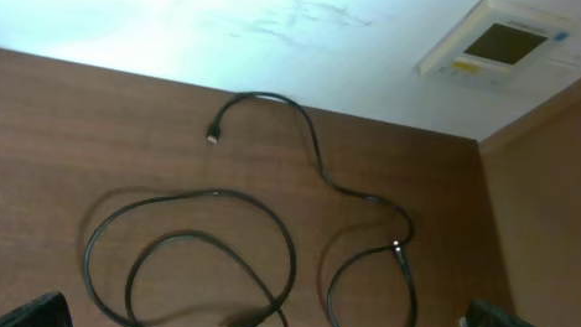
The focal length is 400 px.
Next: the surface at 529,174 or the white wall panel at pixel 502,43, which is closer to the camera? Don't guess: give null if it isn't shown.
the white wall panel at pixel 502,43
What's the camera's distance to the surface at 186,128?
54.9 centimetres
